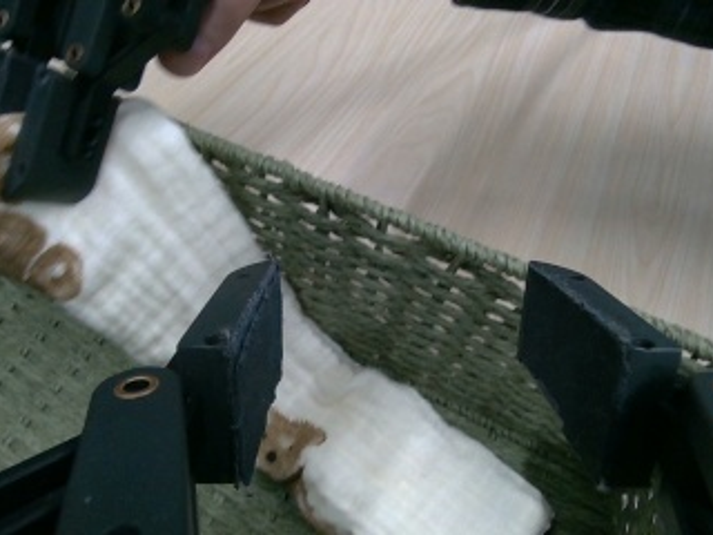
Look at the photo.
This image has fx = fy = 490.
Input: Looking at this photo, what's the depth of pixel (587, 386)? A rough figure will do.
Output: 0.08 meters
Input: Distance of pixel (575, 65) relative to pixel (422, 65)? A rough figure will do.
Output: 0.14 meters
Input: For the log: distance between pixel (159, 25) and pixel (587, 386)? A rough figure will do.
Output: 0.14 meters
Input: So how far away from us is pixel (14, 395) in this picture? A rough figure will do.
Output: 0.24 meters
